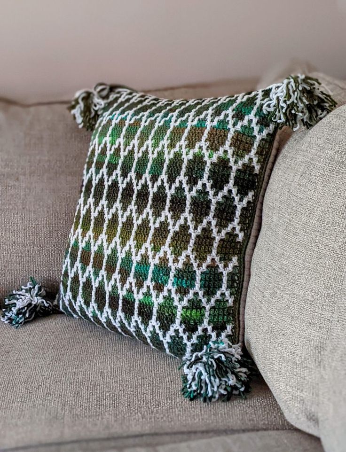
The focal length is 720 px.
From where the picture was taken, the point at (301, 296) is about 1.15 meters away.
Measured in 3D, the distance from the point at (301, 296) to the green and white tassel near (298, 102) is 0.33 meters.
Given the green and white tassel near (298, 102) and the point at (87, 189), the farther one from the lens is the point at (87, 189).
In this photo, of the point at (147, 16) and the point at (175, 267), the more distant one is the point at (147, 16).
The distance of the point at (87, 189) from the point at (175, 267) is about 0.28 meters.
